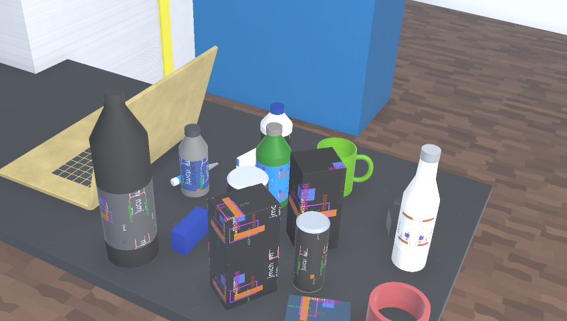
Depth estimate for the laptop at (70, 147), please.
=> 1.300 metres
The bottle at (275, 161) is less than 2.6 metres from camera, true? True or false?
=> true
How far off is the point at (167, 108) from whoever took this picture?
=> 1.200 metres
